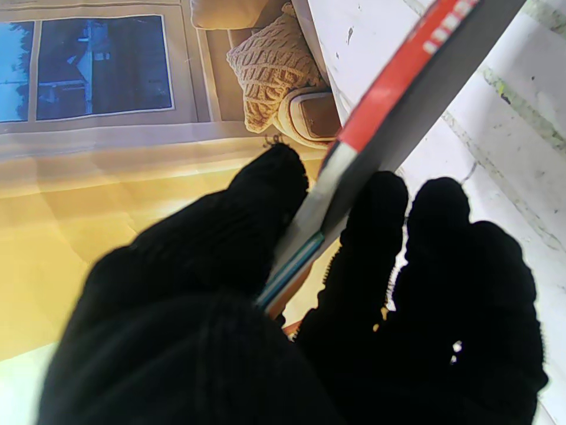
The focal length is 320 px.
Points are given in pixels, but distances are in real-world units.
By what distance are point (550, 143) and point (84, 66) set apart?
0.68 metres

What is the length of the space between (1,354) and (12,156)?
10.94 inches

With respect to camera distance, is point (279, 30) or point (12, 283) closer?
point (12, 283)

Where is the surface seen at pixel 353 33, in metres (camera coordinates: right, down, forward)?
(0.082, -0.206, 0.370)

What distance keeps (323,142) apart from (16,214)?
0.48 m

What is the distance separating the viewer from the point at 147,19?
2.088ft

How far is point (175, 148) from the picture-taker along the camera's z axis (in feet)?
1.73

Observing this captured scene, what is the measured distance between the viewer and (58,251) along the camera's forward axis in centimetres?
46.2

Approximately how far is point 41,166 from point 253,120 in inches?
13.08

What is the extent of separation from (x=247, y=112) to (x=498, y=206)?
1.487 feet

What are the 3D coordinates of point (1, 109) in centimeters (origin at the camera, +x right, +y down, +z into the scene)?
(-45.7, -16.7, 53.4)

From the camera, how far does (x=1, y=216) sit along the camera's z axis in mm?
465

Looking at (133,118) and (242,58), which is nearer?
(133,118)

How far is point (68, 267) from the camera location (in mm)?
457

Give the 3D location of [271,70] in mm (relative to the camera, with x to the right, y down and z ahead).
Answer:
(-21, -270, 618)

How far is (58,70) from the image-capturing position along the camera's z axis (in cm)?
57.5

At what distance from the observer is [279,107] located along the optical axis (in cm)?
59.0

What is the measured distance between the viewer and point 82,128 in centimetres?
52.1

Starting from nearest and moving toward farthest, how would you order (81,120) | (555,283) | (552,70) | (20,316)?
(552,70)
(555,283)
(20,316)
(81,120)

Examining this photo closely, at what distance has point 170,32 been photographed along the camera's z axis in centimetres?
62.8

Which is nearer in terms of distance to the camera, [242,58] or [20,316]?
[20,316]

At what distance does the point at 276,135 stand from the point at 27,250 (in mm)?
408

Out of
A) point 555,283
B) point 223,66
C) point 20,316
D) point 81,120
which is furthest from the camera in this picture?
point 223,66
